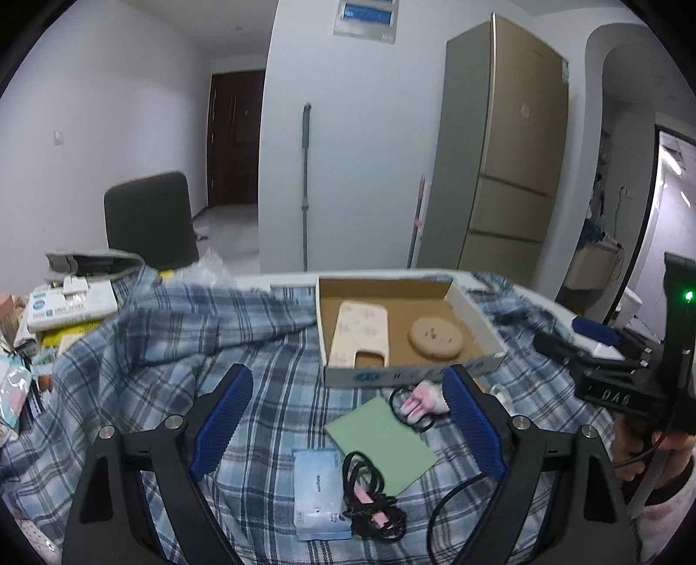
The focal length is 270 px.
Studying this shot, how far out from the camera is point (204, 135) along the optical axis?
295.9 centimetres

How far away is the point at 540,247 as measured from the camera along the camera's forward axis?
3.721ft

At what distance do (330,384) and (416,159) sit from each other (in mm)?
1389

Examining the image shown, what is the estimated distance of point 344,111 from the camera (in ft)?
3.704

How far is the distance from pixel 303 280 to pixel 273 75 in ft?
3.935

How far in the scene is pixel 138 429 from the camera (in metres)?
0.183

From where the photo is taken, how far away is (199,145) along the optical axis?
289.3 cm

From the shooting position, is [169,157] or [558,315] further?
[169,157]

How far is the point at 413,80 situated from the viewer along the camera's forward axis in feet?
3.482

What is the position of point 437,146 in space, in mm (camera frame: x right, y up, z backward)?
(498, 819, -1265)

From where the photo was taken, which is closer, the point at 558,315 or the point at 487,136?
the point at 558,315

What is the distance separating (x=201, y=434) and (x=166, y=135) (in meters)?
3.141

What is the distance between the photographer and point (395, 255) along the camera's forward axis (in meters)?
1.592

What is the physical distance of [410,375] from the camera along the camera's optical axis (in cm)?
28.3

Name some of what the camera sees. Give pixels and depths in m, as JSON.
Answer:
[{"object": "cardboard box", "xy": [474, 311], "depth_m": 0.383}, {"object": "small pink plush charm", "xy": [420, 400], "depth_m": 0.254}, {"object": "rumpled plaid shirt", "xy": [174, 330], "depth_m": 0.265}, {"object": "pale blue sachet", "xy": [320, 496], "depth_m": 0.152}, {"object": "green sheet", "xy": [381, 441], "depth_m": 0.223}]

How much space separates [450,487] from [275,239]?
1.425 metres

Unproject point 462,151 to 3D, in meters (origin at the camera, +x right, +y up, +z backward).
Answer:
(0.531, 0.659, -1.027)

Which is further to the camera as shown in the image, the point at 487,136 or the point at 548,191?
the point at 548,191
